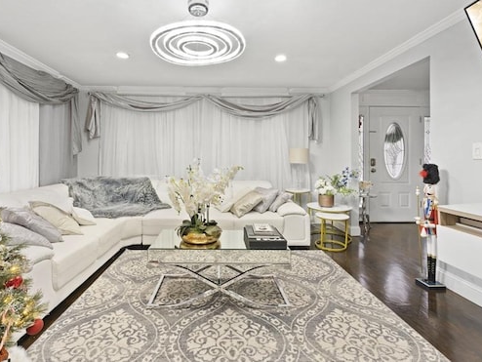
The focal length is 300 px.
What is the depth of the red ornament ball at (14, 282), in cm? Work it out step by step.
Edge pixels: (5, 286), (23, 277)
Actual size ≈ 8.3 cm
Size in pixels = √((23 - 5)² + (286 - 277)²) = 20 px
Distance = focal length · actual size / size in pixels = 300 · 8.3 / 20 = 124.5 cm
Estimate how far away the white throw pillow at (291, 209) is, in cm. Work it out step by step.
Edge pixels: (275, 211), (305, 210)
Actual size ≈ 38.6 cm
Size in pixels = √((305 - 275)² + (211 - 210)²) = 30 px
Distance = focal length · actual size / size in pixels = 300 · 38.6 / 30 = 386.0 cm
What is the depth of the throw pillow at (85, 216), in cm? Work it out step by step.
Edge pixels: (72, 214), (96, 219)
Actual size ≈ 28.1 cm
Size in pixels = √((96 - 72)² + (219 - 214)²) = 25 px
Distance = focal length · actual size / size in pixels = 300 · 28.1 / 25 = 337.2 cm
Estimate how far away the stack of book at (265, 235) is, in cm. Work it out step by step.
Edge pixels: (244, 240), (286, 240)
Actual size ≈ 35.8 cm
Size in pixels = 286 - 244 = 42 px
Distance = focal length · actual size / size in pixels = 300 · 35.8 / 42 = 255.7 cm
